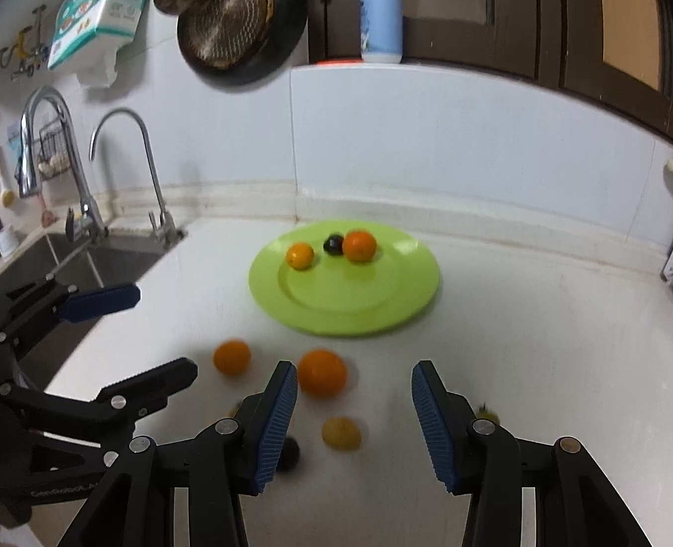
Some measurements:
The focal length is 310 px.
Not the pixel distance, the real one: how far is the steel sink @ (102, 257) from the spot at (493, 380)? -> Roughly 67.1 cm.
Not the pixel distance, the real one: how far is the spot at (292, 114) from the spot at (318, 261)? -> Roughly 22.9 cm.
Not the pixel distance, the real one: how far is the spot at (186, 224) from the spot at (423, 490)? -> Roughly 55.1 cm.
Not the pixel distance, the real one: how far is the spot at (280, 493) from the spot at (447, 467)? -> Roughly 15.9 cm.
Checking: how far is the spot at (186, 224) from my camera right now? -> Roughly 52.4 cm.
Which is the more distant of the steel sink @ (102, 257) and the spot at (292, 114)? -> The steel sink @ (102, 257).
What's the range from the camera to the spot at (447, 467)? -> Roughly 6.5 cm.
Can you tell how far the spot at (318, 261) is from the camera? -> Roughly 38.6 cm.
